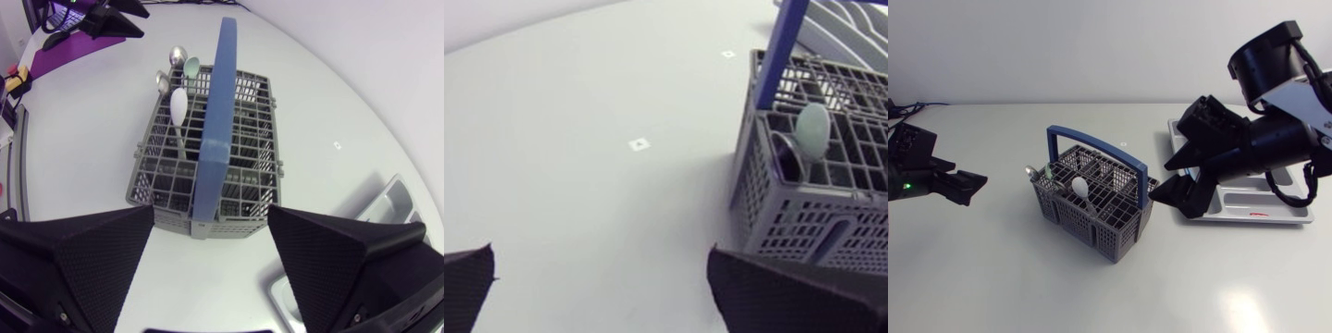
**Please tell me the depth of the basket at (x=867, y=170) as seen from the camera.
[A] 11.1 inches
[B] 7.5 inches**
[B]

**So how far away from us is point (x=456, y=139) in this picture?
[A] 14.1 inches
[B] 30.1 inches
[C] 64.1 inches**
[A]

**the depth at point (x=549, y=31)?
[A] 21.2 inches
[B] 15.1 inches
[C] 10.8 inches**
[A]

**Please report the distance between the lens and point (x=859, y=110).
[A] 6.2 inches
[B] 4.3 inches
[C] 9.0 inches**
[C]

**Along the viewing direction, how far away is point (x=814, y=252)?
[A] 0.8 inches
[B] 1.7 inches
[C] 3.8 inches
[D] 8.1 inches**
[D]

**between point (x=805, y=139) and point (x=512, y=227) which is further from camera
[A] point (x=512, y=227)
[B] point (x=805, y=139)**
[A]

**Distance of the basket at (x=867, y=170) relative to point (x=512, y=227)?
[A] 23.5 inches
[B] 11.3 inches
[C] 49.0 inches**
[B]

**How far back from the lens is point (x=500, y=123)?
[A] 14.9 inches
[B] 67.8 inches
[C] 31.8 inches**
[A]

